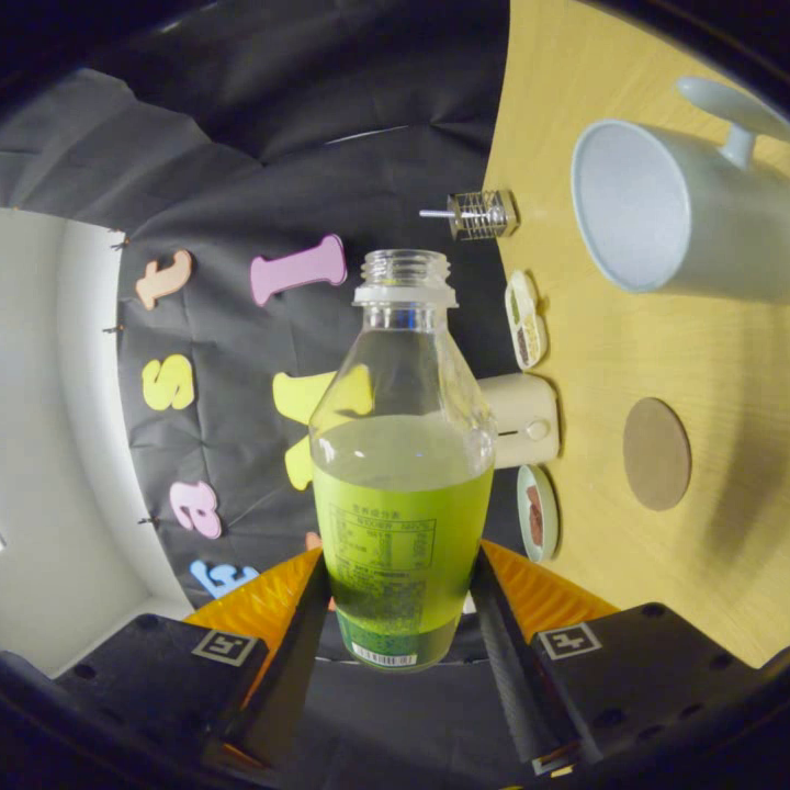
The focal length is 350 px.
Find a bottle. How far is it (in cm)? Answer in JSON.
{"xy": [402, 472], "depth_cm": 8.0}
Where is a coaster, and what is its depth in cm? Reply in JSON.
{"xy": [656, 453], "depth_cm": 24.5}
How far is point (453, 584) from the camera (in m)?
0.094
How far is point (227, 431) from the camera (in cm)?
92.7
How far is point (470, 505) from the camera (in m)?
0.086
